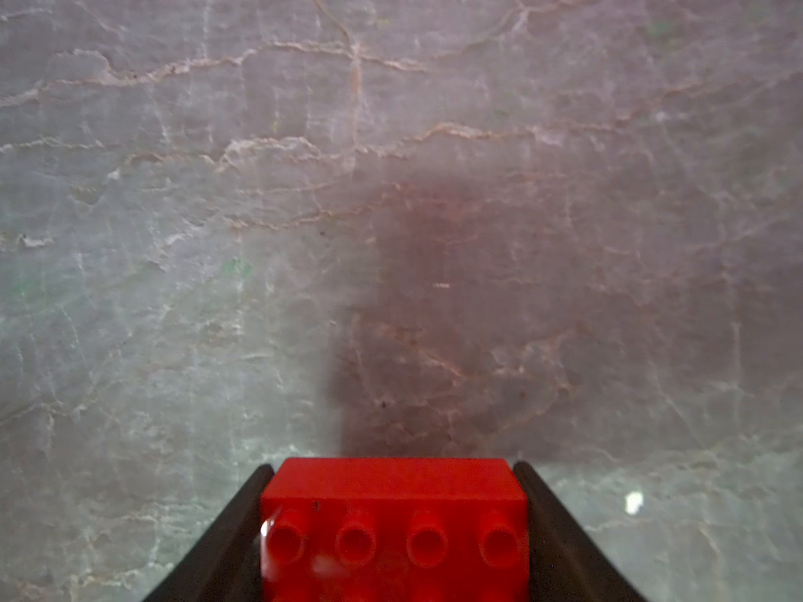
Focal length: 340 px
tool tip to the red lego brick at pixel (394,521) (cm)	2.3
